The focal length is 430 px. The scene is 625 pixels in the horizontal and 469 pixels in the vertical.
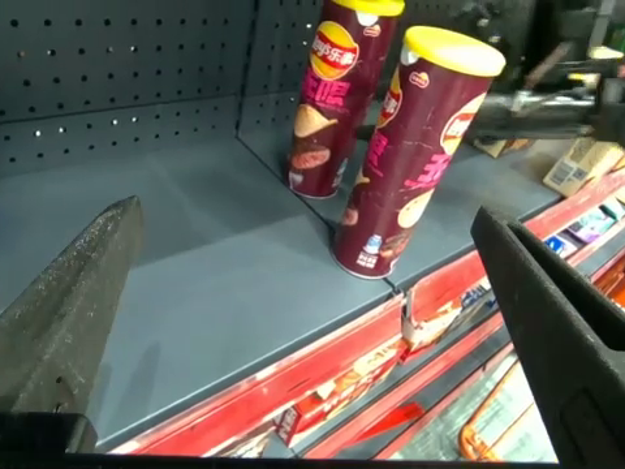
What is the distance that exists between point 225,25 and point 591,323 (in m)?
0.451

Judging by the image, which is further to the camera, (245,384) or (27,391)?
(245,384)

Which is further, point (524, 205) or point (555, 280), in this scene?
point (524, 205)

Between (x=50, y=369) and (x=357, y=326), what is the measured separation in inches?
12.53

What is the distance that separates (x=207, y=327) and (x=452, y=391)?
44.81 inches

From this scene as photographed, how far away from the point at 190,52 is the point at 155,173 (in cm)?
13.1

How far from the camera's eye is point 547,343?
3.55 inches

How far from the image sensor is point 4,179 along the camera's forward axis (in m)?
0.382

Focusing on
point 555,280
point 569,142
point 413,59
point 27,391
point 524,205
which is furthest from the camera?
point 569,142

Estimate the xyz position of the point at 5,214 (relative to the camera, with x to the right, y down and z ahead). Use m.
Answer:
(-0.269, -0.018, 0.351)

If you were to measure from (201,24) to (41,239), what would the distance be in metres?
0.260

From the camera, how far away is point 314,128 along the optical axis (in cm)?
43.5

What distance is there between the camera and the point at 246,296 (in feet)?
1.169

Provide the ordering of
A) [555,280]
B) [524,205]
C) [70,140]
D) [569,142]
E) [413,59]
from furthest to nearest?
[569,142], [524,205], [70,140], [413,59], [555,280]

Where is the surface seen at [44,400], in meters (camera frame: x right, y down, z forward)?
(-0.045, 0.028, 0.067)

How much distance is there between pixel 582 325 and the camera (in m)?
0.083

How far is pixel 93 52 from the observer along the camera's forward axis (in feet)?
1.220

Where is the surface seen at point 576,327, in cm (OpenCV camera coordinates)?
(4.8, 1.7, 8.3)

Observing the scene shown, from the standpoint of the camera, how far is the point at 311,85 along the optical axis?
0.413m

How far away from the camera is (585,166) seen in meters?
0.613

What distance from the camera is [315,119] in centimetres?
42.9

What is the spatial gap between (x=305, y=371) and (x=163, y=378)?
0.111 meters
